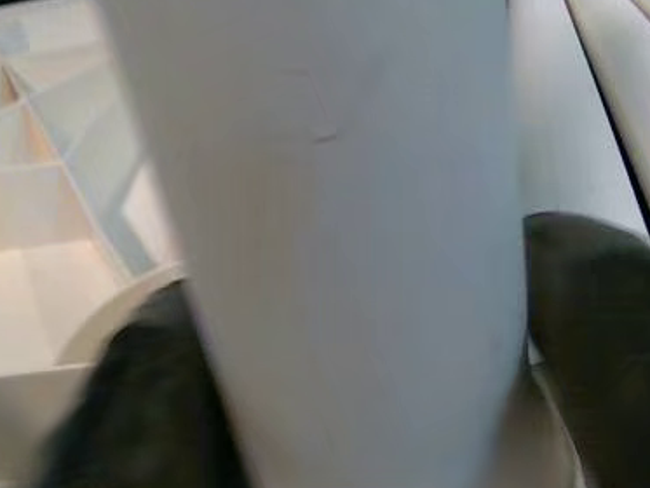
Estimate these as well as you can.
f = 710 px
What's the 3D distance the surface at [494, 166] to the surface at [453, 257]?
9 mm.
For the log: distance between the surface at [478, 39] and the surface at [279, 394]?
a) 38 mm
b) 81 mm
a
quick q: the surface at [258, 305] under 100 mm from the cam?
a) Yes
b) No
a
